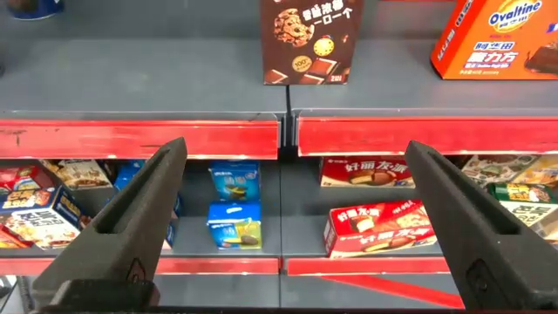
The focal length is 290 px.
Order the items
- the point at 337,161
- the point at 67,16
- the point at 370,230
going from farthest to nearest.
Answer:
1. the point at 337,161
2. the point at 370,230
3. the point at 67,16

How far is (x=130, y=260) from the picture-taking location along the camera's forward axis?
0.075m

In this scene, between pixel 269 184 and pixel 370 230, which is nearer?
pixel 370 230

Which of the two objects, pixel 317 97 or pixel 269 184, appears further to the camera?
pixel 269 184

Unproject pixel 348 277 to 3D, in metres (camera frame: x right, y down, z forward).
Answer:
(0.161, 0.276, 0.647)

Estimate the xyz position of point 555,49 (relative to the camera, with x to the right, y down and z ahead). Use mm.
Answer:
(265, -103, 269)

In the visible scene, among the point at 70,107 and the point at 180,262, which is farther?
the point at 180,262

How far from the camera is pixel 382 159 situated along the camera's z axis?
0.616m

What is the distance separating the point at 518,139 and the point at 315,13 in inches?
9.03

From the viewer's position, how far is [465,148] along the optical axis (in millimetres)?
276

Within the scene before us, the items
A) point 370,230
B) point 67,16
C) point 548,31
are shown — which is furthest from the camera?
point 370,230

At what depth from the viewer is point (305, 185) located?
0.696 metres

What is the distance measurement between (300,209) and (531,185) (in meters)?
0.450

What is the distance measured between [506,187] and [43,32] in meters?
0.787

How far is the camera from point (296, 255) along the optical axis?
1.923ft

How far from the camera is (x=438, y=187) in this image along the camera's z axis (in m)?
0.099

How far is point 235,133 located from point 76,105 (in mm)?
163

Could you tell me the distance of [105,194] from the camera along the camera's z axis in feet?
2.108

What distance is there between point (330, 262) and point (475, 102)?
42.0 cm

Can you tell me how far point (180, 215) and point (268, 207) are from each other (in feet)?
0.652

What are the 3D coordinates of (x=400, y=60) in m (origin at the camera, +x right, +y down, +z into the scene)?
(0.138, -0.108, 0.317)

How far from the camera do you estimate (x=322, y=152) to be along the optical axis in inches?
10.77

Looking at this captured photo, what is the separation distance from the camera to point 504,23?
25.1cm
